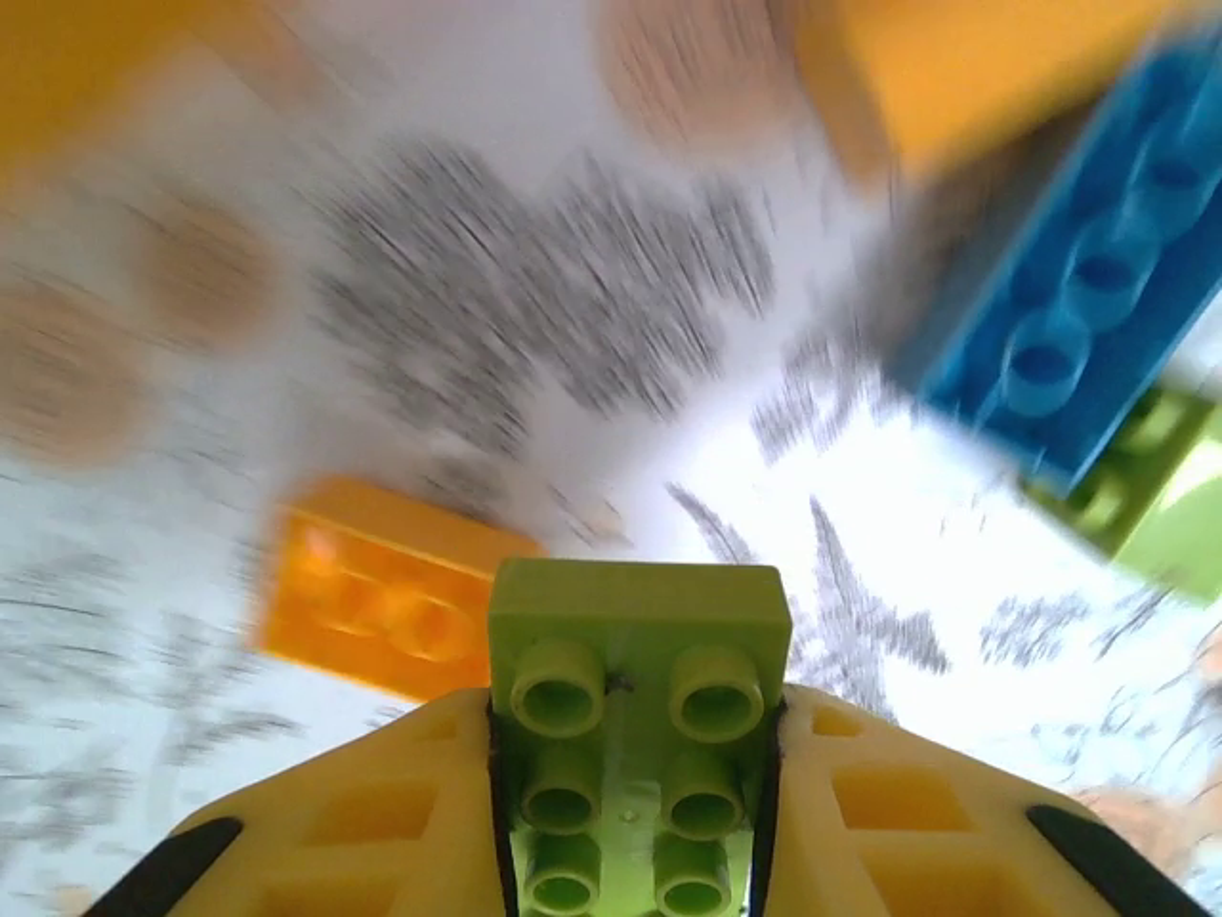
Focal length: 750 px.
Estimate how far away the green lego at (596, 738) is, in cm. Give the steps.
Actual size ≈ 3.0 cm
Endpoints: (497, 738), (768, 738)
Size in the image = 768 - 497 = 271 px
Depth = focal length * actual size / size in the image = 750 * 3.0 / 271 = 8.3 cm
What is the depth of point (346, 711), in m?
0.170
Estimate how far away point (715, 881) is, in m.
0.090
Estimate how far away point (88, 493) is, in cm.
15.8
